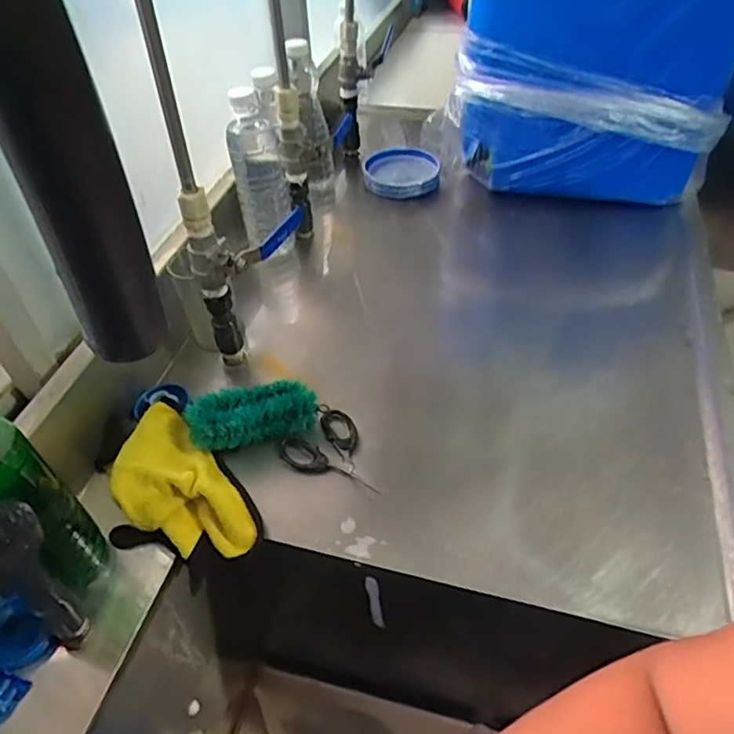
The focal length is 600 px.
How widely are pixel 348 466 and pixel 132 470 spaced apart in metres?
0.194

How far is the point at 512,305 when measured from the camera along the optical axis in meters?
0.975

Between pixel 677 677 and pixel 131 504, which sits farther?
pixel 131 504

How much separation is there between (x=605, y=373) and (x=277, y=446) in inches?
14.26

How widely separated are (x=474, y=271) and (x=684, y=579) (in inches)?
23.09

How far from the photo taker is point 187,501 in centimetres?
53.1

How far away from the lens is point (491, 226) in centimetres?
92.2

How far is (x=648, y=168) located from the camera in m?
0.803

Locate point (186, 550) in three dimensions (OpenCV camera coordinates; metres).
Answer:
(-0.155, 0.157, 0.513)

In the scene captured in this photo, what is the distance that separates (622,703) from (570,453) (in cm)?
29.7

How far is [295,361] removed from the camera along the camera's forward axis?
37.73 inches

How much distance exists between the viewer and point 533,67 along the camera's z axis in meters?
0.752

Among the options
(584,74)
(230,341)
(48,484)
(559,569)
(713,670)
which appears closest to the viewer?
(713,670)

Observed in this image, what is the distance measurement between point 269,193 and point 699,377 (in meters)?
0.544

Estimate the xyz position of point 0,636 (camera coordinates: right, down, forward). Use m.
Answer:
(-0.284, 0.209, 0.465)

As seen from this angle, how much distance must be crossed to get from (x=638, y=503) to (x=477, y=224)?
0.520 meters

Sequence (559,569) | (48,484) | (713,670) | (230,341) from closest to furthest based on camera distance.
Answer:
(713,670)
(48,484)
(559,569)
(230,341)

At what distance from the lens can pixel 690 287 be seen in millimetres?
735

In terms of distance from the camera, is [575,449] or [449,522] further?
[575,449]

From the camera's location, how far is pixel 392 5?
1616 mm

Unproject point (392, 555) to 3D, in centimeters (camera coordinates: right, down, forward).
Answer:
(2.2, 16.1, 51.1)

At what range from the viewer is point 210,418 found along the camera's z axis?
57.1cm

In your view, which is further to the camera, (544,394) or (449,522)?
(544,394)
